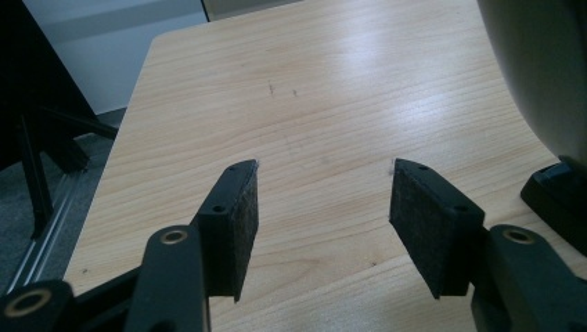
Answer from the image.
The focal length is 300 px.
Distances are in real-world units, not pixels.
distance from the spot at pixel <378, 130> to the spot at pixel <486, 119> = 76 mm
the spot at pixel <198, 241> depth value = 66 mm
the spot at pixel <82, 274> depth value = 169 mm
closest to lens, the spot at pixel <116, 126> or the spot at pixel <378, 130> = the spot at pixel <378, 130>
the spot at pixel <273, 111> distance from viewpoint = 265 mm
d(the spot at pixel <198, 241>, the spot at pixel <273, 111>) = 209 mm
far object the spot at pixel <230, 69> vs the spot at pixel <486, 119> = the spot at pixel <230, 69>
